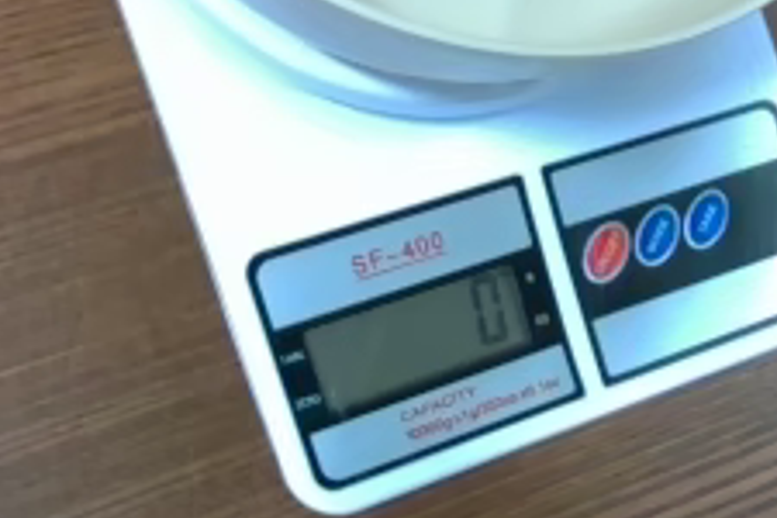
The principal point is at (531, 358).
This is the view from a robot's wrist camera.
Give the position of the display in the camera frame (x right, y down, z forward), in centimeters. [-2.2, -0.5, 25.8]
